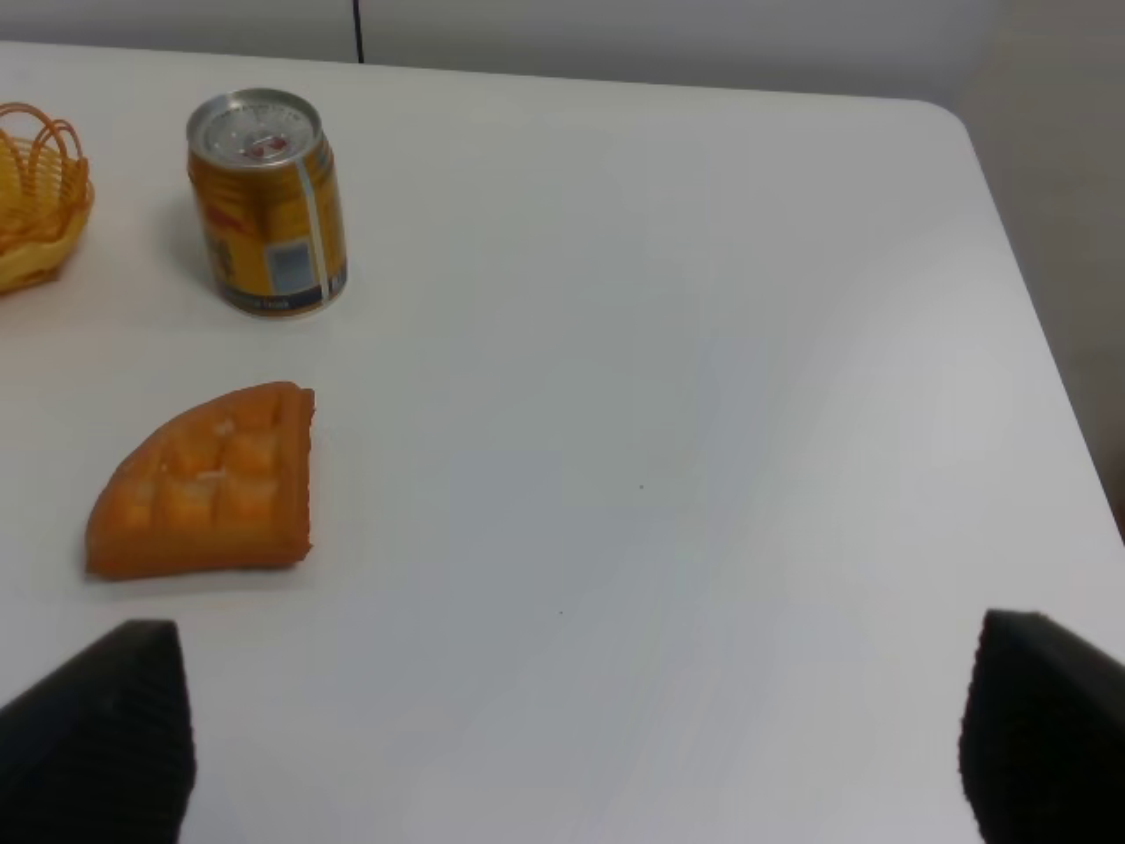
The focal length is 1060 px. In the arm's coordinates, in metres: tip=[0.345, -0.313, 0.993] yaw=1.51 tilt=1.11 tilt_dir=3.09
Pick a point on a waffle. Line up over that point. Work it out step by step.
Waffle: at (220, 489)
Spot straight below the gripper: below the image
Offset right in the image ≈ -0.143 m
Offset up in the image ≈ 0.203 m
Image right, in the arm's axes = (cos(yaw), sin(yaw)) = (cos(1.51), sin(1.51)) = (0.061, 0.998)
Image up, in the arm's axes = (-sin(yaw), cos(yaw)) = (-0.998, 0.061)
Move = offset right × image right + offset up × image up = -0.143 × (0.061, 0.998) + 0.203 × (-0.998, 0.061) = (-0.211, -0.130) m
Goal = tip + move = (0.345, -0.313) + (-0.211, -0.130) = (0.134, -0.443) m
Distance to move = √((-0.211)² + (-0.130)²) = 0.248 m
Already lined up (within 0.02 m)? 0.248 ≥ 0.02, so no
